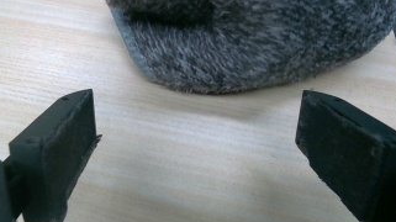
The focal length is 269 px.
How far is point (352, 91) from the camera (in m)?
0.135
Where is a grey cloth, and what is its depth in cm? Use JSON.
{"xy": [244, 12], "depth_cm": 10.9}
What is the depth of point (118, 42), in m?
0.153
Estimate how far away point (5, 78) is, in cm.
14.1
